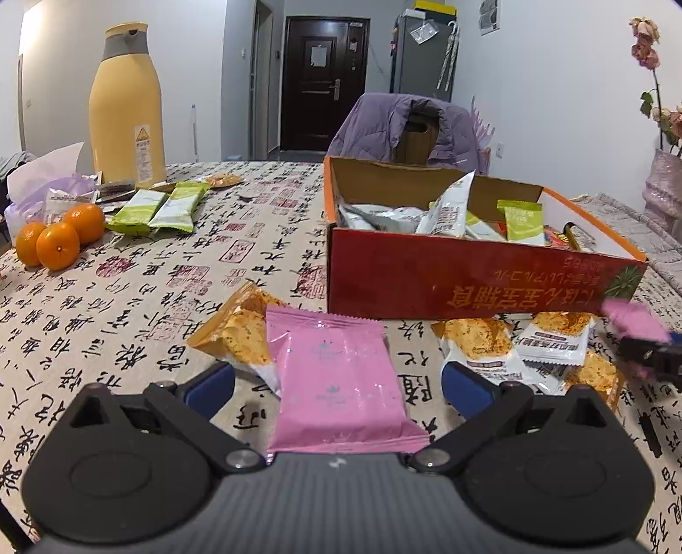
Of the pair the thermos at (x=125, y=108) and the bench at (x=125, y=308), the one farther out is the thermos.
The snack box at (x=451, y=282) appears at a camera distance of eight inches.
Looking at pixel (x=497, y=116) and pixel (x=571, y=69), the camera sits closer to pixel (x=571, y=69).
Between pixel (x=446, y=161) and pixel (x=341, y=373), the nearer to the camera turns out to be pixel (x=341, y=373).
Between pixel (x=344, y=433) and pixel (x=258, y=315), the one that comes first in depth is pixel (x=344, y=433).
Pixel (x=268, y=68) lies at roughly one hundred thirty-four inches from the camera.
